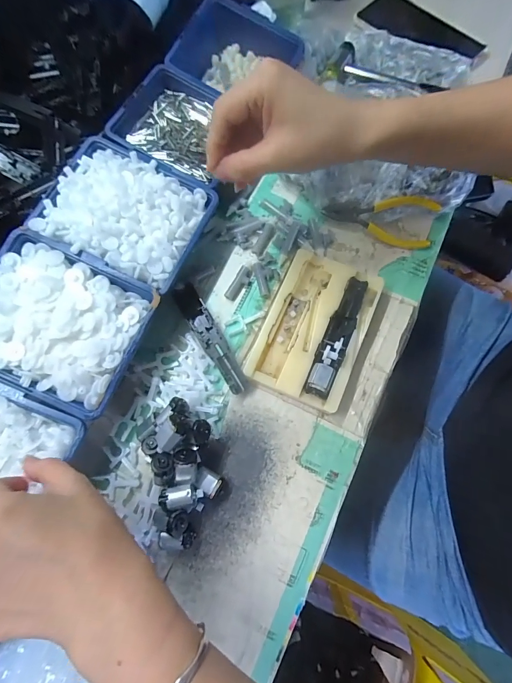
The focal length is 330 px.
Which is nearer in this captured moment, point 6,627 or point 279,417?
point 6,627

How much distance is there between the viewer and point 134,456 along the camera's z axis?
29.4 cm

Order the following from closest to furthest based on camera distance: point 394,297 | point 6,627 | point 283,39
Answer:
point 6,627 < point 394,297 < point 283,39

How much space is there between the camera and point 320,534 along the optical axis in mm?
274

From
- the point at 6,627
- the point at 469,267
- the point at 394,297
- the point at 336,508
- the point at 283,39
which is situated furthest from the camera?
the point at 469,267

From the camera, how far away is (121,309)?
0.951 feet

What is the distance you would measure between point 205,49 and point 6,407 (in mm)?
444

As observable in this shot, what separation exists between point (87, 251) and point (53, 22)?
294mm

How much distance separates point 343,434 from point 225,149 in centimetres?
25.2

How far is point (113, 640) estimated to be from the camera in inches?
6.43

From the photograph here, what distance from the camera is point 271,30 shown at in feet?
1.198

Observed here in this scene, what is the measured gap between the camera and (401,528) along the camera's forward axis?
35.9 centimetres

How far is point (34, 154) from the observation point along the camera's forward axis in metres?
0.344

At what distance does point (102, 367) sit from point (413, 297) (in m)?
0.299

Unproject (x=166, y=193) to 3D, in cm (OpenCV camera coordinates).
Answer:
(-8.2, -13.6, 30.2)

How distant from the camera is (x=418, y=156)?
10.24 inches

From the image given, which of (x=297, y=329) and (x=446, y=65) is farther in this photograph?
(x=446, y=65)

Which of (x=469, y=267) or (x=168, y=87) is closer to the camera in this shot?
(x=168, y=87)

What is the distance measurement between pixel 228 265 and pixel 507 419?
0.309 metres

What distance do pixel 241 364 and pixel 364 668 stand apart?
657 mm

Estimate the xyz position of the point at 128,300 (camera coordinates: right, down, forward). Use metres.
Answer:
(-0.114, -0.037, 0.293)

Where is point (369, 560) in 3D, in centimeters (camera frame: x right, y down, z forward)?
(12.7, 24.5, 36.8)

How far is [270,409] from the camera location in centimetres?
30.5
